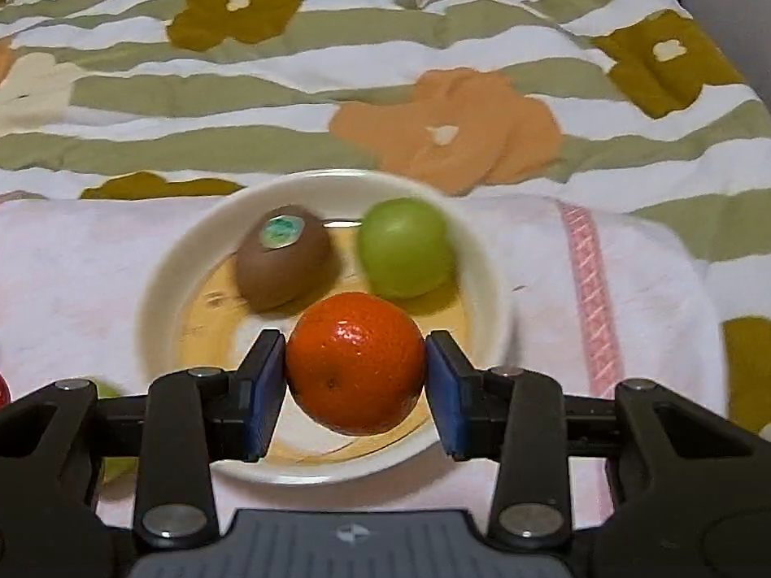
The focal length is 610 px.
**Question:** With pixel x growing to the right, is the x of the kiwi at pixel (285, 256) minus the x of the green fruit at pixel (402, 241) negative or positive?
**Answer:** Negative.

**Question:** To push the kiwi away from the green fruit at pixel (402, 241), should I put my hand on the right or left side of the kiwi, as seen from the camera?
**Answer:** Right.

